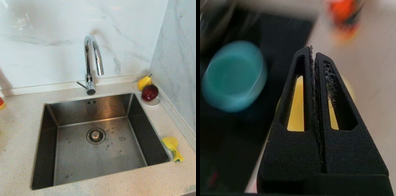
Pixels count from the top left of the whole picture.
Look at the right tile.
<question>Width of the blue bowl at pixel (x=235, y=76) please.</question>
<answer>My estimate is 11.9 cm.</answer>
